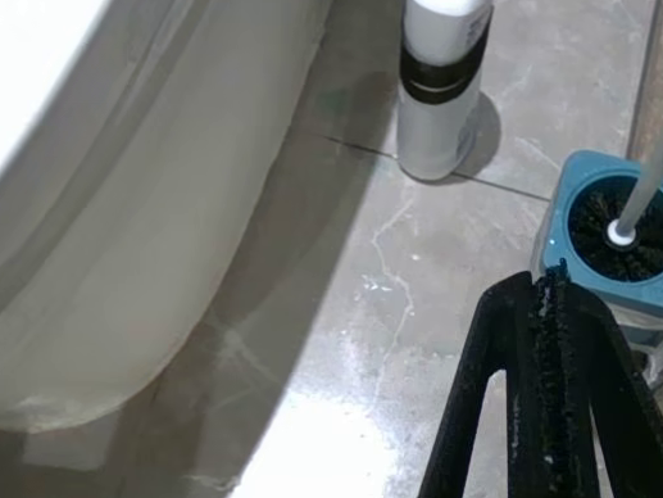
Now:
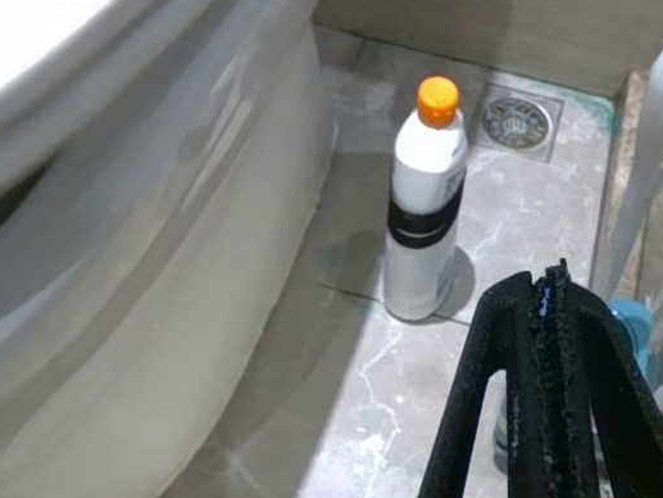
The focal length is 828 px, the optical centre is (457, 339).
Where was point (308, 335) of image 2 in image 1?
[311, 197]
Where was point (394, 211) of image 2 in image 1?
[407, 60]
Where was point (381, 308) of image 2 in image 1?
[394, 166]
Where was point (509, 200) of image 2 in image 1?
[542, 36]
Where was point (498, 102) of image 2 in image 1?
out of view
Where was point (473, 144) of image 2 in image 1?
out of view
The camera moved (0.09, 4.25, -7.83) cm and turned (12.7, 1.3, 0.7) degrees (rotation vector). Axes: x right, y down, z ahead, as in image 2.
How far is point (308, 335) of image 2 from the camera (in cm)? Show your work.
In image 1: (311, 197)
Lens distortion: small
Without the rotation = (311, 197) rotated by (-12.7, -1.3, -0.7) degrees = (293, 384)
Disparity in y = 384 - 335 = 49 px
Pixels from centre = 384 - 339 = 45 px
Depth = (focal length * move down - pixels from centre * move ahead) / disparity = (828 * 4.25 - 45 * (-7.83)) / 49 = (3519 - (-352.35)) / 49 = 3871.35 / 49 = 79.0 cm
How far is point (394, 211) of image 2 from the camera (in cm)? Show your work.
In image 1: (407, 60)
Lens distortion: small
Without the rotation = (407, 60) rotated by (-12.7, -1.3, -0.7) degrees = (389, 254)
Disparity in y = 254 - 211 = 43 px
Pixels from centre = 254 - 339 = -85 px
Depth = (focal length * move down - pixels from centre * move ahead) / disparity = (828 * 4.25 - (-85) * (-7.83)) / 43 = (3519 - 665.55) / 43 = 2853.45 / 43 = 66.4 cm
